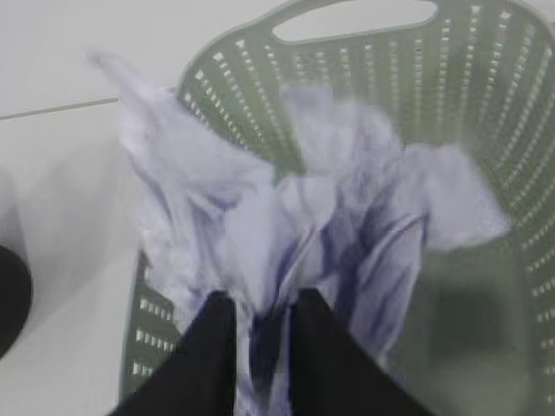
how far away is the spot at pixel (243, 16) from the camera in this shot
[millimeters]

364

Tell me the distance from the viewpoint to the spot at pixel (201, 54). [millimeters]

232

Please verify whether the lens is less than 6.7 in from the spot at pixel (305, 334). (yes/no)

yes

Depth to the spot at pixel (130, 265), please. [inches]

12.0

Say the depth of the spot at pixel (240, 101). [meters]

0.261

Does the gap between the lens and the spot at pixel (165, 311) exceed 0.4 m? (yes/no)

no

